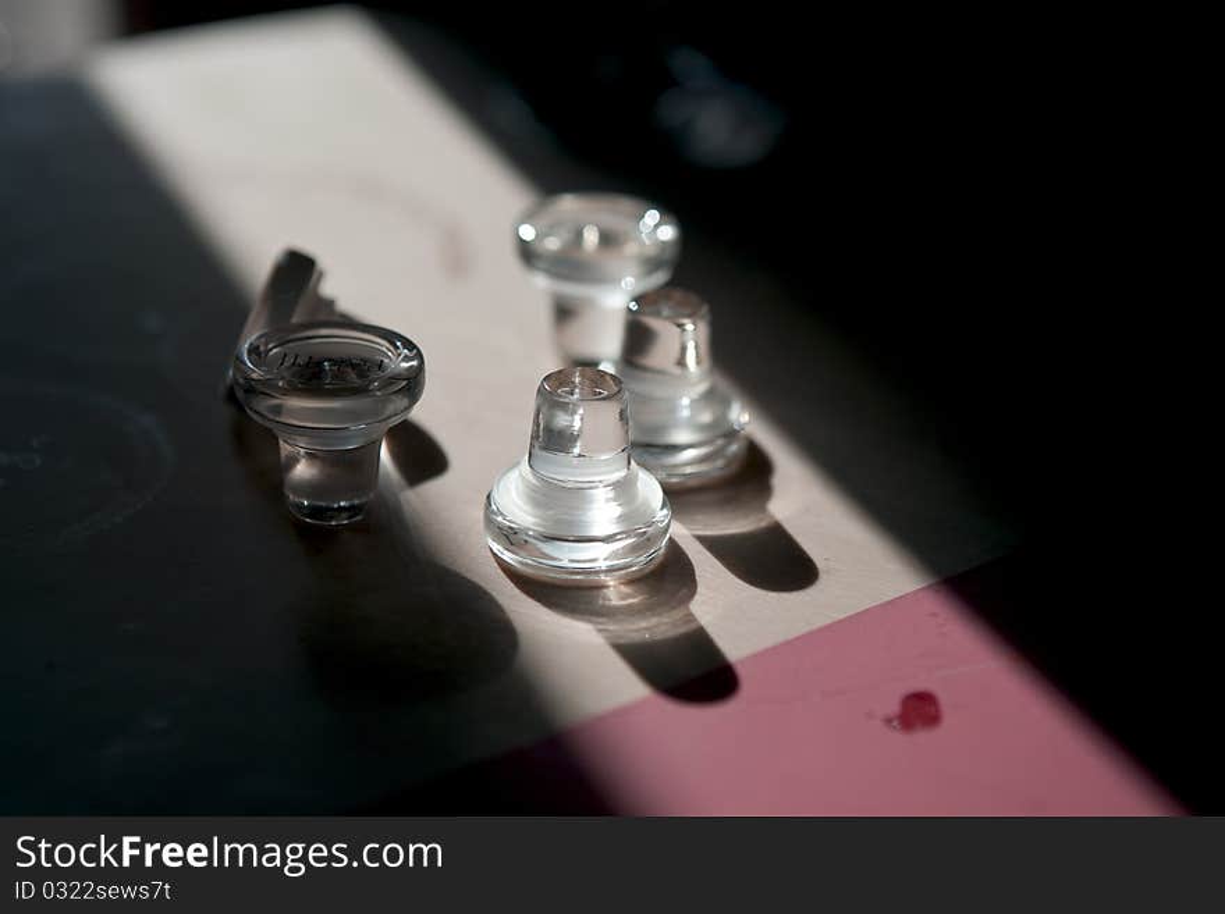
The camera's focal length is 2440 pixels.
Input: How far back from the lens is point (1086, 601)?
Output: 38.0 centimetres.
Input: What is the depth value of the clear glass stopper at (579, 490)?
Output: 37.4 centimetres.
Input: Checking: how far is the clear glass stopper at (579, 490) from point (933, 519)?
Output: 6.4 centimetres.
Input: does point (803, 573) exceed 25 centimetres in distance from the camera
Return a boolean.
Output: True
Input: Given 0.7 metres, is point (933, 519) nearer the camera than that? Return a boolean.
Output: True
